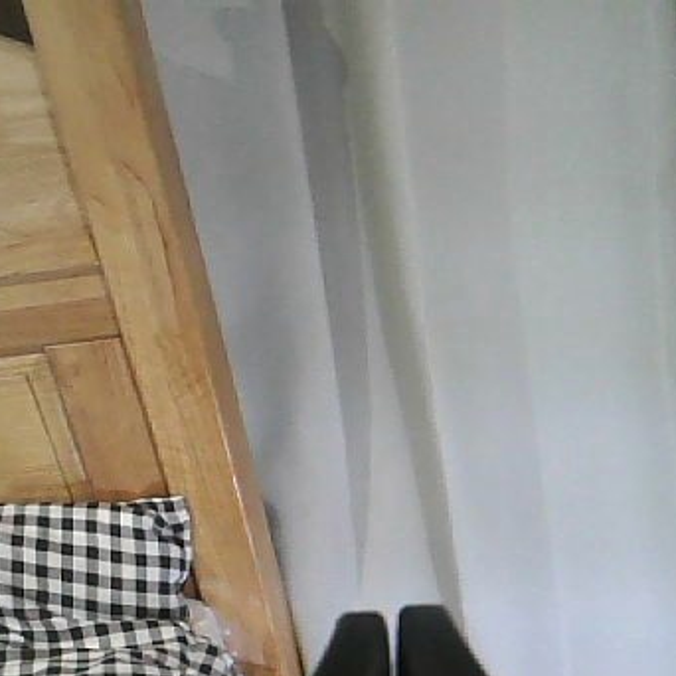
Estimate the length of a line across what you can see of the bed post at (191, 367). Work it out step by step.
Actual span ~ 7.6 cm
Opposite edges: (136, 382), (227, 359)
Apparent span = sqrt((227 - 136)**2 + (382 - 359)**2) = 94 px
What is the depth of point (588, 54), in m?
0.772
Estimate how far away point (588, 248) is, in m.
0.832
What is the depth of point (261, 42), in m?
0.801
